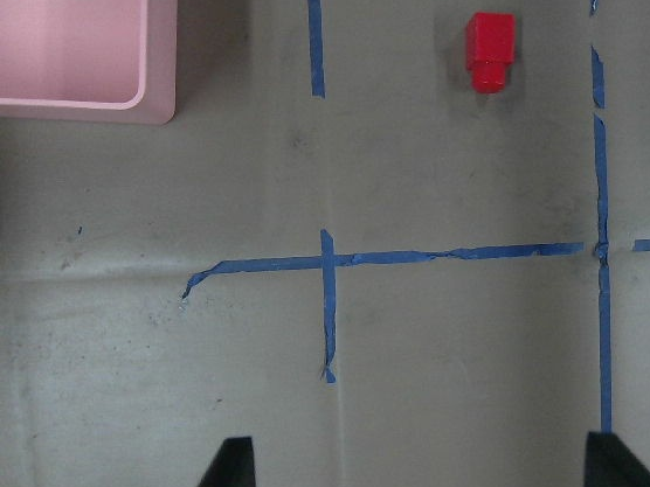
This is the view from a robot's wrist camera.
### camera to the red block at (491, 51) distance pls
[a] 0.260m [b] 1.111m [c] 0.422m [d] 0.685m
c

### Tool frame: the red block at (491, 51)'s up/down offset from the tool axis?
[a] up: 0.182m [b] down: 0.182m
a

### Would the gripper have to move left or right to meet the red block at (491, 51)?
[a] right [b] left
a

